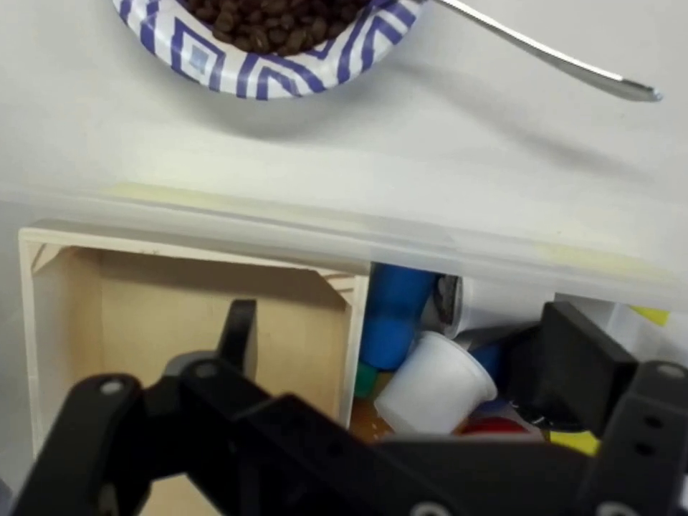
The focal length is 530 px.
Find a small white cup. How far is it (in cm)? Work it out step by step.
Pixel: (441, 384)
Edge pixels: (399, 369), (467, 415)
Size in the image = √((467 − 399)² + (415 − 369)²) = 82 px
Real size ≈ 3.9 cm
Depth = focal length × real size ÷ size in the image = 530 × 3.9 ÷ 82 = 25.2 cm
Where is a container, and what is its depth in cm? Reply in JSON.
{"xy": [284, 233], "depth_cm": 16.9}
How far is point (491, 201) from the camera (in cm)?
26.9
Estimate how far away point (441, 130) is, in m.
0.259
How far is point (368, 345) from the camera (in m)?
0.276
